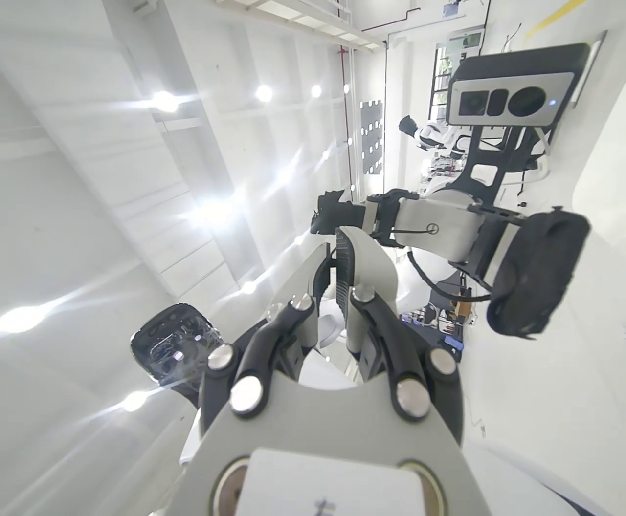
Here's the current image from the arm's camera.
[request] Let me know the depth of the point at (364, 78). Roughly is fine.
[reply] 5.9 m
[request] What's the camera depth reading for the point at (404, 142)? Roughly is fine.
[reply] 6.1 m
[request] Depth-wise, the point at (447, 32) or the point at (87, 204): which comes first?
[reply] The point at (87, 204)
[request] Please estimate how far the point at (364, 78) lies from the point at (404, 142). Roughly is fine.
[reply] 2.0 m
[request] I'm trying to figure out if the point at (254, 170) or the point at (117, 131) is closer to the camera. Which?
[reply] The point at (117, 131)
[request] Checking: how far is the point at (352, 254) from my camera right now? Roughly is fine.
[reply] 0.1 m
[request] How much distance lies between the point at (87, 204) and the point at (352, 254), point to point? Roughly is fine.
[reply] 3.3 m
